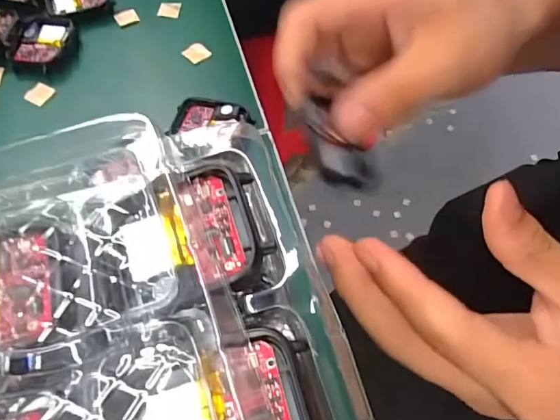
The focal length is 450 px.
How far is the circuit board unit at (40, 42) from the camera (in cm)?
30.6
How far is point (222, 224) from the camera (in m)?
0.127
